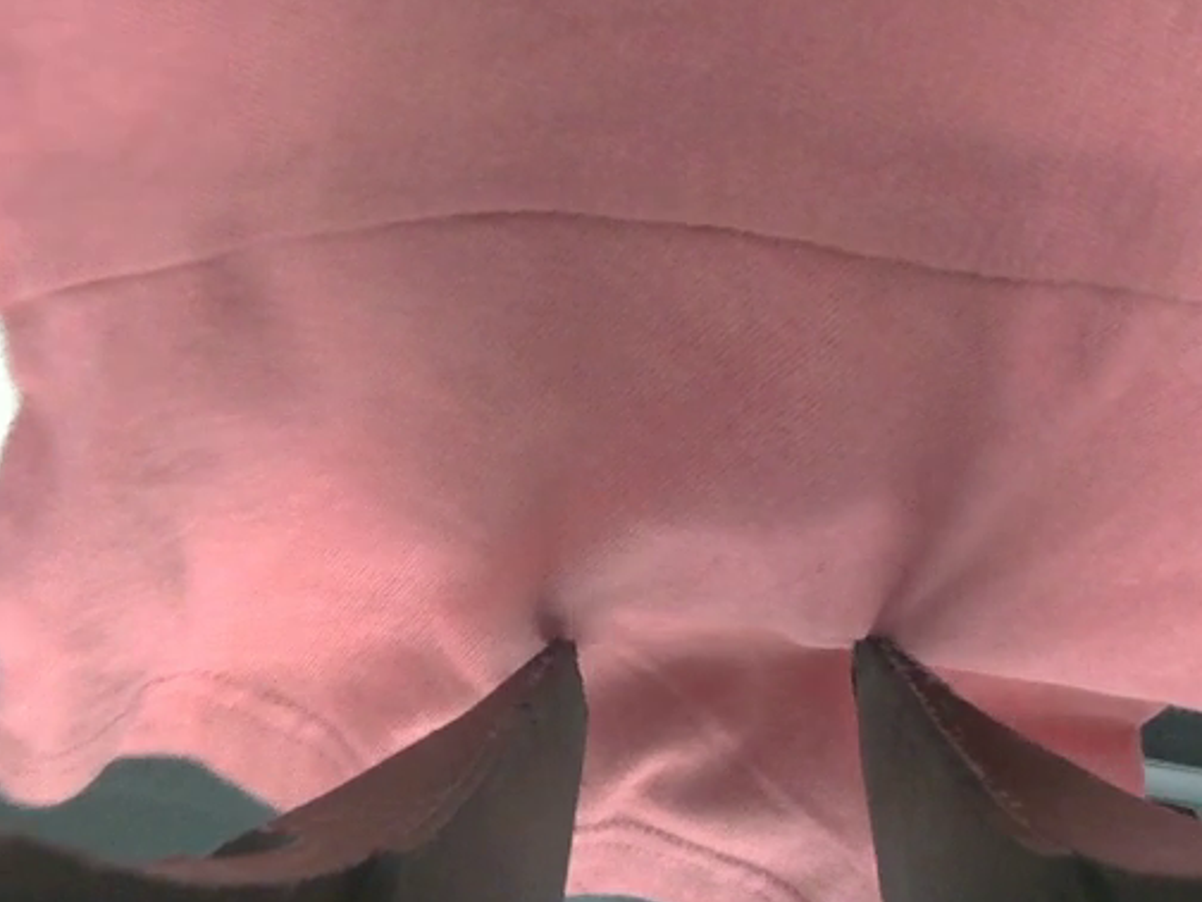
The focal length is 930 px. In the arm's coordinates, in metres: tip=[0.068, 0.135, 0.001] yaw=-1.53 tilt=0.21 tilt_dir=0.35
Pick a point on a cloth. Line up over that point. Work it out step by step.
Cloth: at (711, 320)
Where the gripper would land: (718, 653)
Offset right in the picture ≈ 0.000 m
Offset up in the picture ≈ 0.058 m
Picture right, in the arm's axes = (cos(yaw), sin(yaw)) = (cos(-1.53), sin(-1.53)) = (0.041, -0.999)
Picture up, in the arm's axes = (-sin(yaw), cos(yaw)) = (0.999, 0.041)
Move = offset right * picture right + offset up * picture up = 0.000 * (0.041, -0.999) + 0.058 * (0.999, 0.041) = (0.058, 0.002) m
Target = tip + move = (0.068, 0.135) + (0.058, 0.002) = (0.126, 0.137) m
Distance to move = sqrt(0.058^2 + 0.002^2) = 0.058 m
Lined up to begin with (within 0.02 m)? 0.058 >= 0.02, so no
